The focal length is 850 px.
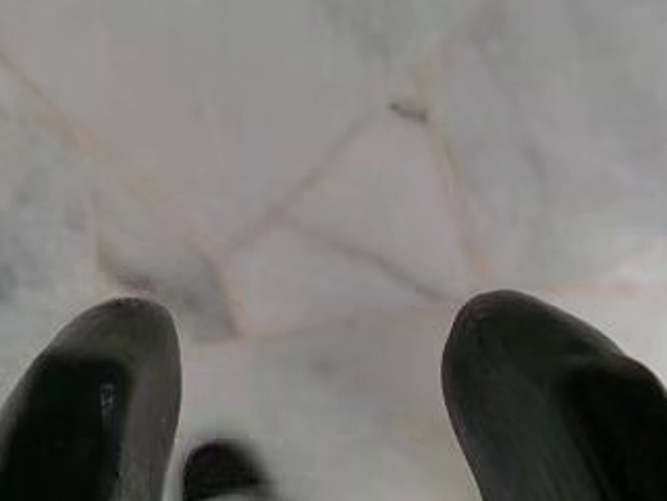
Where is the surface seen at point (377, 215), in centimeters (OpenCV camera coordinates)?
(3.5, -2.9, 70.4)

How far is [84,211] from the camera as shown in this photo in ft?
2.175

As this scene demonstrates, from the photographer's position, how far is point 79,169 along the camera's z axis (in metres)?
0.667

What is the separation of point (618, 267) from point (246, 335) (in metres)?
0.320

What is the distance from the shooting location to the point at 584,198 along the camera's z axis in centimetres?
73.9

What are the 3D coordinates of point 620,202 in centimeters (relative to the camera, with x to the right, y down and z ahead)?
(24.3, -4.0, 74.5)

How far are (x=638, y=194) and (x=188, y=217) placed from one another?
1.263 ft

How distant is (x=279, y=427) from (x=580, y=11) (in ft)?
1.458

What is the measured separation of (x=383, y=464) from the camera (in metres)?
0.675

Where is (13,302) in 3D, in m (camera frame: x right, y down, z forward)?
(-0.252, 0.041, 0.646)

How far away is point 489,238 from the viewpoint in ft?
2.359

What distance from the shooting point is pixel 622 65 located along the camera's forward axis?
0.764 metres

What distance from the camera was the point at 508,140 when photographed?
734 mm

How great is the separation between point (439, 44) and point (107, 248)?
329 mm

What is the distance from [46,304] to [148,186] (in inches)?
4.89

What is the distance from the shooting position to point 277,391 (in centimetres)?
66.9

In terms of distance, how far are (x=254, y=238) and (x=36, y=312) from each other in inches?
7.20

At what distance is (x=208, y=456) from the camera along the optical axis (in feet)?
2.132
